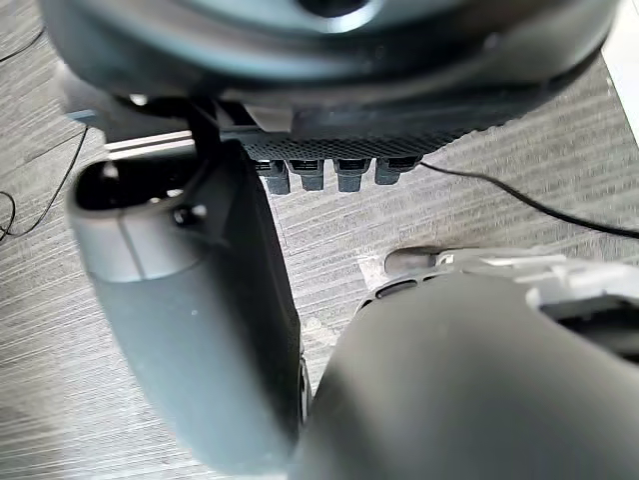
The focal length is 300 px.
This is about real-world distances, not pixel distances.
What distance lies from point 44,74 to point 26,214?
0.395 meters

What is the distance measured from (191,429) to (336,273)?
58.2cm

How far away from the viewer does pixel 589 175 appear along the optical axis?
0.541m

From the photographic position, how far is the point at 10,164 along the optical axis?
856 millimetres

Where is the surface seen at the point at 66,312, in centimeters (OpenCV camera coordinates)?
(-70.3, 18.5, 80.9)

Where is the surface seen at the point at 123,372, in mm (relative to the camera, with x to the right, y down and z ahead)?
(-519, 327, 767)

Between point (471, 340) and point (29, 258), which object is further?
point (29, 258)

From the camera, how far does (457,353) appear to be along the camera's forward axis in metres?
0.067

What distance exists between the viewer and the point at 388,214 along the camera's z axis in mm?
615

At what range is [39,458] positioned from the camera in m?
0.860

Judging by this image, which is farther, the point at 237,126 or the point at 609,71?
the point at 609,71

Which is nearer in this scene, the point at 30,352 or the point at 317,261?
the point at 317,261

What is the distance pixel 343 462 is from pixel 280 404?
0.70 inches

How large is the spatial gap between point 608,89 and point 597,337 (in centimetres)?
66.9

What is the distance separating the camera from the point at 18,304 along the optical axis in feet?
2.813

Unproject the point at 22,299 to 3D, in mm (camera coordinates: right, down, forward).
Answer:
(-875, 160, 852)

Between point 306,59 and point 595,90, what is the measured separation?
2.410 ft

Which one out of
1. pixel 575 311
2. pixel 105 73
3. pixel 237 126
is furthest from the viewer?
pixel 575 311

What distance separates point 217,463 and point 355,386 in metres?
0.036

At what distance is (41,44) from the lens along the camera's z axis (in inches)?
32.58

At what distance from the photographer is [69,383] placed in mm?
815

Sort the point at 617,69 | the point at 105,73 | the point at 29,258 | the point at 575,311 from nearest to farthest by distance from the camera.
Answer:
the point at 105,73 → the point at 575,311 → the point at 617,69 → the point at 29,258

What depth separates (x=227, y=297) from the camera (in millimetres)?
55
